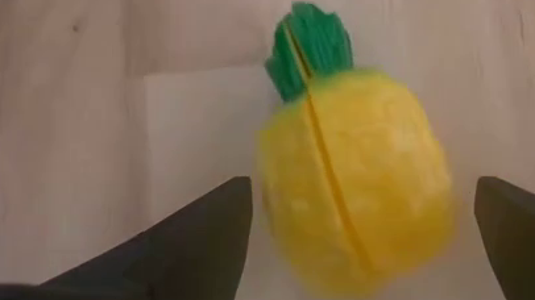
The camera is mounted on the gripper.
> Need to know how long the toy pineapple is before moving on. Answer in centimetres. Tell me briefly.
Around 6.9cm, longest side.
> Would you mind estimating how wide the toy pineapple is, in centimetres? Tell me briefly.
The toy pineapple: about 4.2cm.
